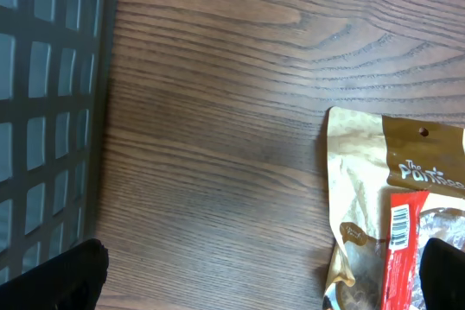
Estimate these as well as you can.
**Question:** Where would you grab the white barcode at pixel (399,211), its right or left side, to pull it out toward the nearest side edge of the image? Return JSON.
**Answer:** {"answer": "right"}

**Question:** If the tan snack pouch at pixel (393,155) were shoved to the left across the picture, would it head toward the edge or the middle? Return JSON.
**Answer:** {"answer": "the middle"}

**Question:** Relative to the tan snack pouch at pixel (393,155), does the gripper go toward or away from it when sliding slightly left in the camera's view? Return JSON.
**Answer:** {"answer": "away from"}

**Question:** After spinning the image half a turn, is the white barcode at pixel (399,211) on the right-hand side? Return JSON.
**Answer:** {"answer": "no"}

